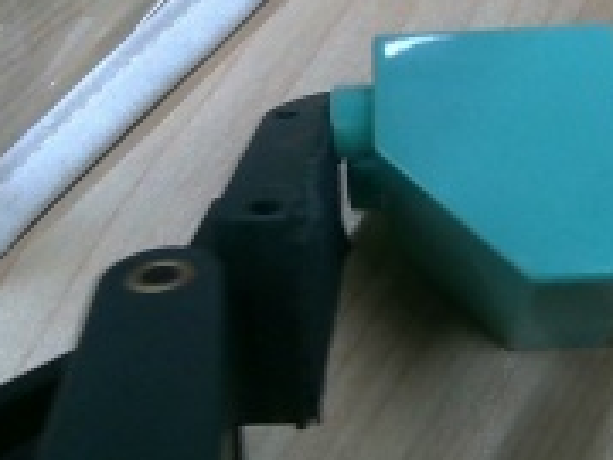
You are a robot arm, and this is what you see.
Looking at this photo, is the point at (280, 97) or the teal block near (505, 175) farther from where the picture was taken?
the point at (280, 97)
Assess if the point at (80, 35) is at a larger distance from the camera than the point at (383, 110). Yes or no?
yes
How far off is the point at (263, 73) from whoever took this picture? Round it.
0.13m
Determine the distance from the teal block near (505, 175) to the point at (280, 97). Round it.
0.06m
